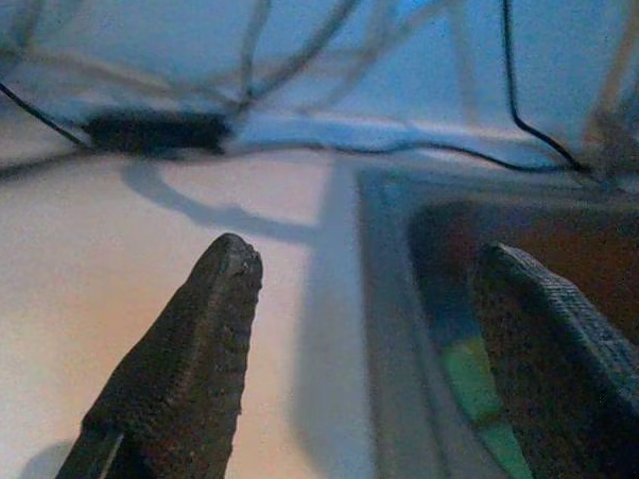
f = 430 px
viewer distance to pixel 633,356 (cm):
6.1
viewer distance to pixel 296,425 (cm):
16.0
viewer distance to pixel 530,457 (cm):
7.4
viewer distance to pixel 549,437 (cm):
6.8
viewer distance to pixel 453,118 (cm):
46.4
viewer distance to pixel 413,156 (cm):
46.3
